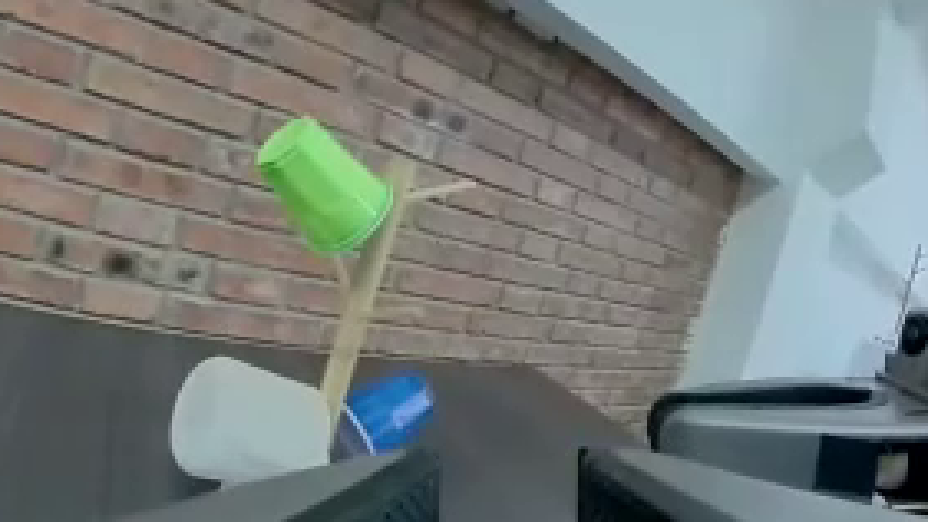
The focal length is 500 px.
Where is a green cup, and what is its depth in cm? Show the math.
Pixel: (331, 196)
Edge pixels: (270, 138), (368, 236)
Size in the image = sqrt((368 - 270)^2 + (236 - 138)^2) = 139 px
Actual size: about 9.2 cm
Depth = focal length * actual size / size in the image = 500 * 9.2 / 139 = 33.1 cm
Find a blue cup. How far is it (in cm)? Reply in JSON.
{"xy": [384, 414], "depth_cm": 40.6}
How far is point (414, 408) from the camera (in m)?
0.428
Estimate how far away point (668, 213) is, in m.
1.355
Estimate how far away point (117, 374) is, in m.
0.493
